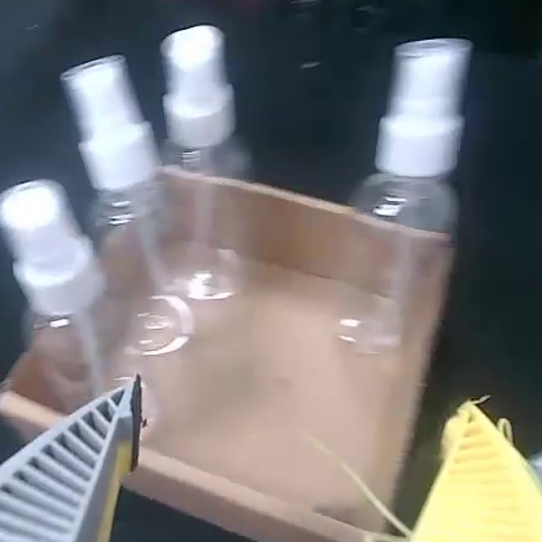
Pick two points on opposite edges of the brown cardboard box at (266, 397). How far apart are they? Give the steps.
Real span ≈ 17.4 cm
Edge pixels: (234, 531), (315, 200)
Span in pixels = √((315 − 234)² + (531 − 200)²) = 341 px
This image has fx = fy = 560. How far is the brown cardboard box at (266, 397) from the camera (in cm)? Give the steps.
Depth = focal length × real span / span in pixels = 560 × 17.4 / 341 = 28.6 cm
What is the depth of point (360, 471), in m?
0.274
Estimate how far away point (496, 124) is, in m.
0.414
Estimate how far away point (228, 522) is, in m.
0.253
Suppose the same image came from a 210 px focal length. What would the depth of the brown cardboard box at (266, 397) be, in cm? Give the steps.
Depth = focal length × real span / span in pixels = 210 × 17.4 / 341 = 10.7 cm
